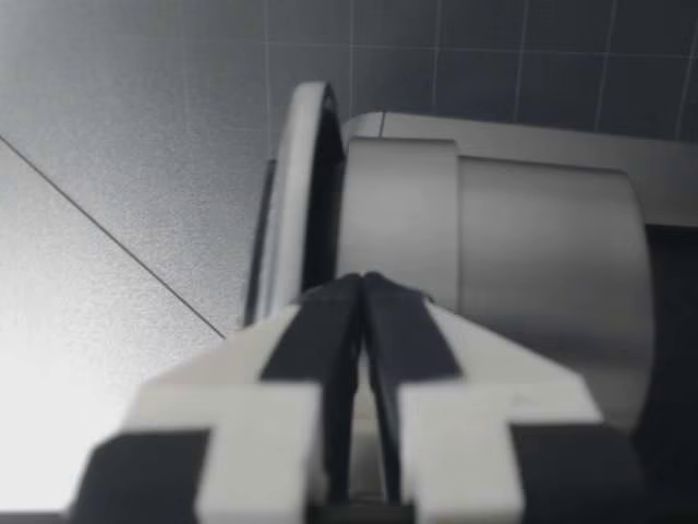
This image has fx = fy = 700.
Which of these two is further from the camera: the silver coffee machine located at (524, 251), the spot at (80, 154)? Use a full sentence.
Of the silver coffee machine located at (524, 251) and the spot at (80, 154), the one with the larger depth is the spot at (80, 154).
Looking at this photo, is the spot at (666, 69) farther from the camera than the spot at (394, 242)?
Yep
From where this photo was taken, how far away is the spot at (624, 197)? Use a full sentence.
In this image, the depth of the spot at (624, 197) is roughly 20.0 cm.
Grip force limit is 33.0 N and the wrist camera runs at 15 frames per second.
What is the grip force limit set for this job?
The grip force limit is 33.0 N.
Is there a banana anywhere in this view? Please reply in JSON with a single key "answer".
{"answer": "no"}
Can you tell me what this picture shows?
A gripper with black and white fingers is in front of a silver-grey appliance with a rounded body, with a dark tiled surface behind it.
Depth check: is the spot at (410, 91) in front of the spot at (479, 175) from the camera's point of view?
Nope
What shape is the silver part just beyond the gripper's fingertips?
It is rounded, like a cylinder lying on its side.
